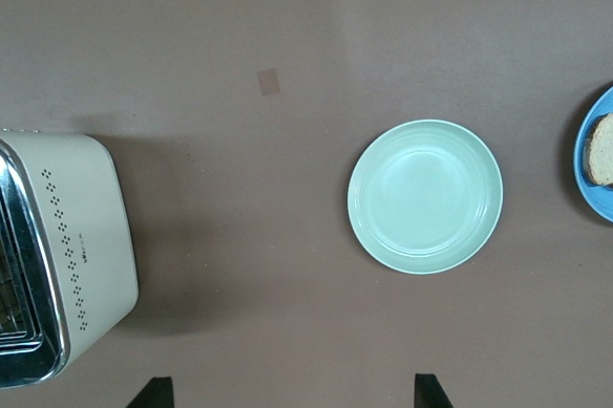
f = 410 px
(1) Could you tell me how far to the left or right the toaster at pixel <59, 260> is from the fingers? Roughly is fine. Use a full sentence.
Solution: Laterally, the toaster at pixel <59, 260> lies away from the gripper tips by 10 inches left.
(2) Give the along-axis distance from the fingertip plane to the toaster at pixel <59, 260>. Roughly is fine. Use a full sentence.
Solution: Looking down the gripper's axis, the fingertips are behind the toaster at pixel <59, 260> by 9 inches.
